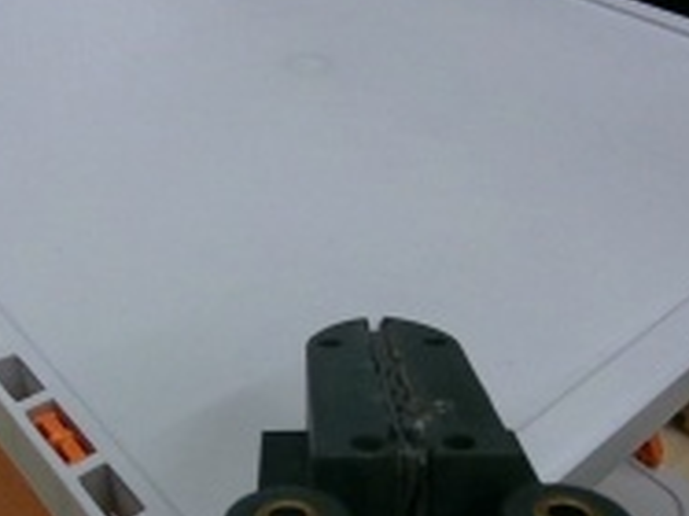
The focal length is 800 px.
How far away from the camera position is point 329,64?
223mm

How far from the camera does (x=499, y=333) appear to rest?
135 mm

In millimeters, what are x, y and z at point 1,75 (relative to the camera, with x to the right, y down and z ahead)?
(-85, -45, 200)

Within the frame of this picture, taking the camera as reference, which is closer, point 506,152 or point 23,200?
point 23,200

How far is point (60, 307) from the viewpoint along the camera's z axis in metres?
0.131

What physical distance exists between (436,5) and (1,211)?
16.4 centimetres

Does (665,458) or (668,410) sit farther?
(665,458)

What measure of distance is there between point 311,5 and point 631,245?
5.47 inches

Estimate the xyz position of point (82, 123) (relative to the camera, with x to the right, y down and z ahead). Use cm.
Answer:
(-6.0, -3.1, 18.4)

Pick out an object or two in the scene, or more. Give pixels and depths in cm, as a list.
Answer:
- white stand (270, 127): 19.1 cm

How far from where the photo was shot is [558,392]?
12.5cm

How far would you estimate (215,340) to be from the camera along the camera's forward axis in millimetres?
129

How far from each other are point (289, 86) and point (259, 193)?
5.3cm

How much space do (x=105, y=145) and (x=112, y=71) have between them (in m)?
0.038

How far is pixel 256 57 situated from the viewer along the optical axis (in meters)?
0.222

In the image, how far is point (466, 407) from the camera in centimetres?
8.2

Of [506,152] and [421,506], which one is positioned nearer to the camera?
[421,506]

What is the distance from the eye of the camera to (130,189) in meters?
0.163
